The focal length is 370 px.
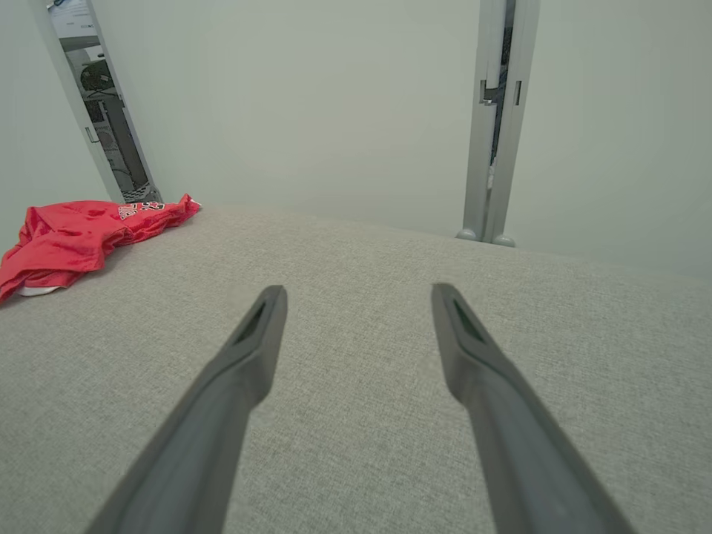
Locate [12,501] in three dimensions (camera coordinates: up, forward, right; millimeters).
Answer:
(-141, 203, -205)

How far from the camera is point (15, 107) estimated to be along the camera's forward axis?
68.3cm

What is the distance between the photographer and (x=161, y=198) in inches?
45.18

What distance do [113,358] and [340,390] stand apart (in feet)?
0.62

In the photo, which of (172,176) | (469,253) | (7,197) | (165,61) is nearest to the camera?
(469,253)

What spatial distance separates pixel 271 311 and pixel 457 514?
0.501ft

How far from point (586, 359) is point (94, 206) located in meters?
0.64

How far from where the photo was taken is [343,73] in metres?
0.68

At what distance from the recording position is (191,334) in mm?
299

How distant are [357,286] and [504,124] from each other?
1.422 feet

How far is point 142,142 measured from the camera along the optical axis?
1.06 metres

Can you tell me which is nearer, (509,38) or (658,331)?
(658,331)

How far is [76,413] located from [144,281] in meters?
0.16

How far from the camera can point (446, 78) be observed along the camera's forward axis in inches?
23.73

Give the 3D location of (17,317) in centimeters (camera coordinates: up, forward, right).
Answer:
(-5.1, 35.0, -34.0)

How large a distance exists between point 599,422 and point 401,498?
122 millimetres

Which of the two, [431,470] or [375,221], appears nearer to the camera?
[431,470]

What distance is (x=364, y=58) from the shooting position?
0.65 meters

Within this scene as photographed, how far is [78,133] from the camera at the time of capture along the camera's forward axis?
2.589 ft

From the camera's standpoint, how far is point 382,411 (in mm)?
225

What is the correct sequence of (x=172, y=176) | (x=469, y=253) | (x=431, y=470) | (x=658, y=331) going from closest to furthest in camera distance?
(x=431, y=470) < (x=658, y=331) < (x=469, y=253) < (x=172, y=176)

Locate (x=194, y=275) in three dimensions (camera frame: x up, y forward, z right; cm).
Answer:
(-0.9, 37.8, -16.8)

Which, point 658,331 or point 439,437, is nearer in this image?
point 439,437
